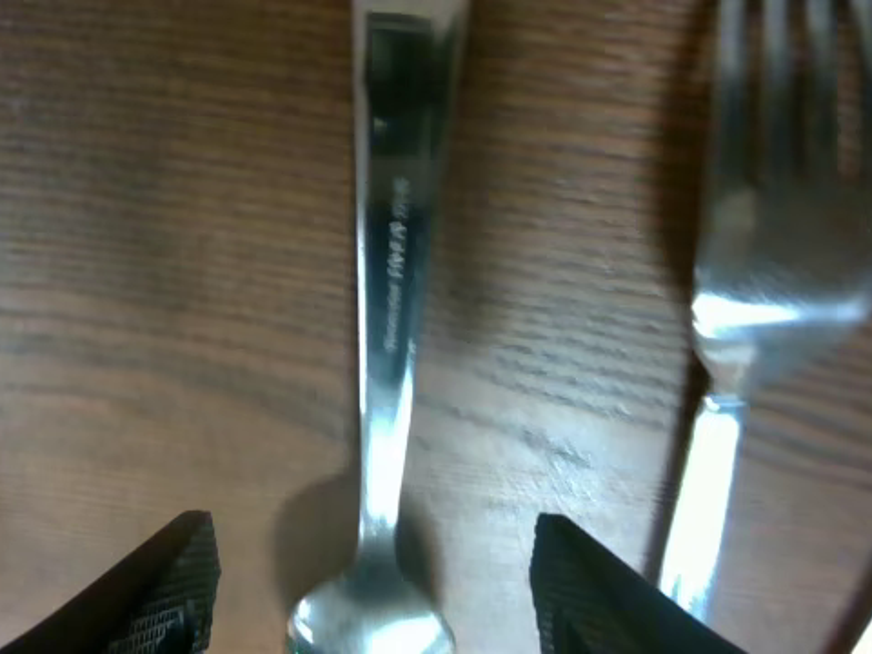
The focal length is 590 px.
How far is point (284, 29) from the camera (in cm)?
9.9
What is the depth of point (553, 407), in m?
0.126
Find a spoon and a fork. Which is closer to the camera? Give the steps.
Spoon: pixel (366, 614), depth ≈ 13.9 cm
Fork: pixel (794, 229), depth ≈ 9.4 cm
Compare the depths: 9.4 < 13.9
Closer to the camera: fork
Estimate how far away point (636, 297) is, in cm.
11.5
